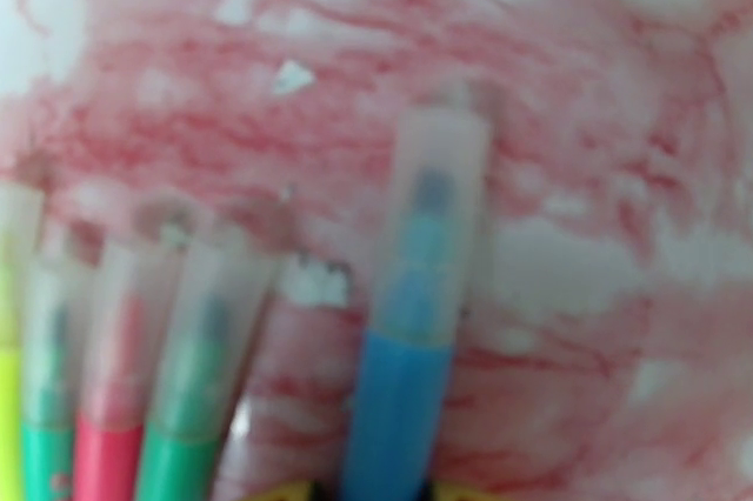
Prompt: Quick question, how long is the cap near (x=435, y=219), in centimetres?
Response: around 4.1 cm

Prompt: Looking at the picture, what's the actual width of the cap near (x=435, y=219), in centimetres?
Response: My estimate is 1.5 cm.

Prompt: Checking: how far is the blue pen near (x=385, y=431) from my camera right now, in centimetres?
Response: The depth is 7.9 cm.

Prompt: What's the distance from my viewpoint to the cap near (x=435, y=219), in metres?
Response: Somewhere near 0.080 m.

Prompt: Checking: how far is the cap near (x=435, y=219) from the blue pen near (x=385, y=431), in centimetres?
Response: The distance is about 3.6 cm.

